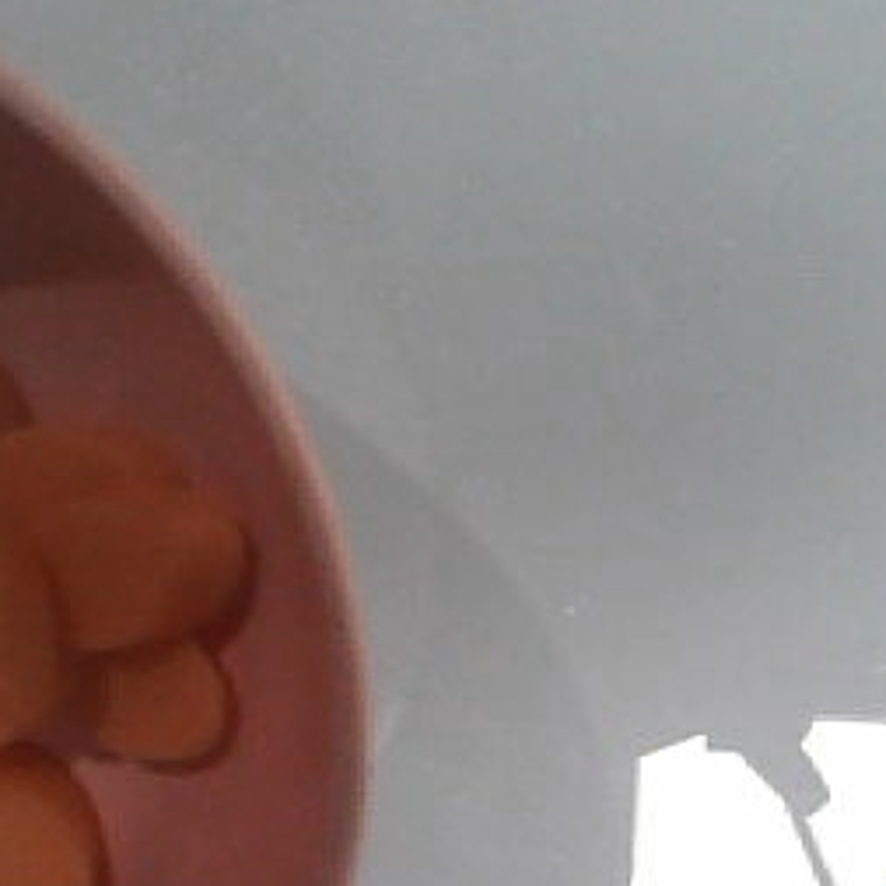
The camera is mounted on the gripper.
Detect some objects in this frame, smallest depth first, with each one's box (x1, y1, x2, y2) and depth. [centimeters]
1. orange carrot slice: [32, 490, 249, 651], 18.7 cm
2. orange carrot slice: [91, 641, 231, 763], 19.2 cm

